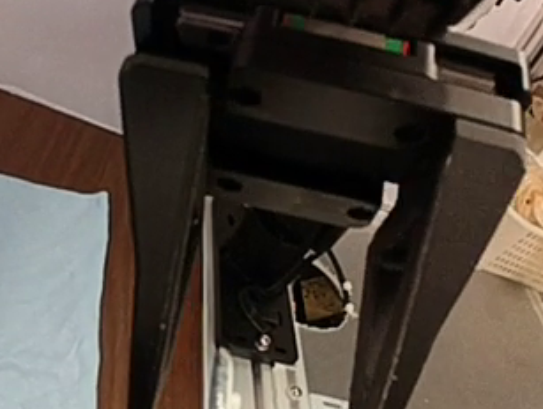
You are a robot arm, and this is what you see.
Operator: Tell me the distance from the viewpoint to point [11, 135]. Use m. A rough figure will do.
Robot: 0.51 metres.
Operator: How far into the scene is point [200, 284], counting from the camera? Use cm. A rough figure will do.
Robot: 49 centimetres.
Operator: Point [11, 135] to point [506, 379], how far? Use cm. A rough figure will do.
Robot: 57 centimetres.
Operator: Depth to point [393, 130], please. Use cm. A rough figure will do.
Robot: 13 centimetres.
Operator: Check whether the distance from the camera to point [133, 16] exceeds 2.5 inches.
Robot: Yes.
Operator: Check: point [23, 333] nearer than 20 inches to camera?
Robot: Yes.
